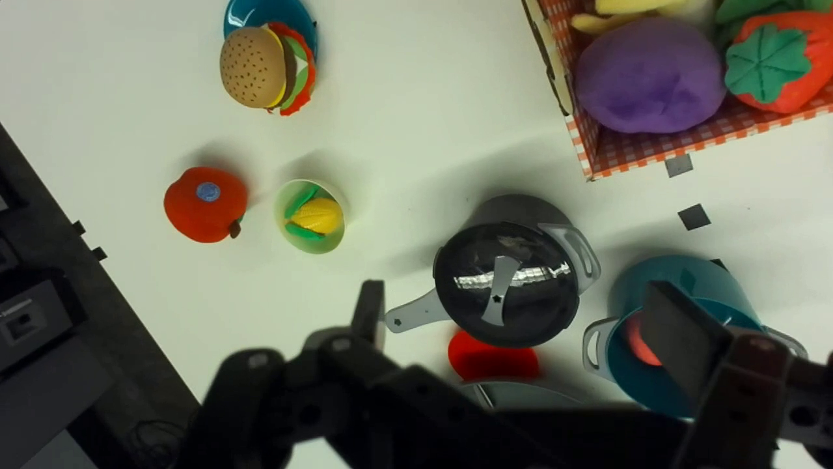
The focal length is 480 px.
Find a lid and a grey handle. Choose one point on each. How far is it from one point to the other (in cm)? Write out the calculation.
Lid: at (504, 274), depth ≈ 36.1 cm
Grey handle: at (565, 233), depth ≈ 34.8 cm
Difference across the image ≈ 5.2 cm
Depth difference = 36.1 - 34.8 = 1.3 cm
Total distance = sqrt(difference across the image^2 + depth difference^2) = sqrt(5.2^2 + 1.3^2) = 5.4 cm
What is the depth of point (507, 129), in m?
0.41
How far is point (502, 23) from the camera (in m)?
0.37
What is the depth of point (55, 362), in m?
1.97
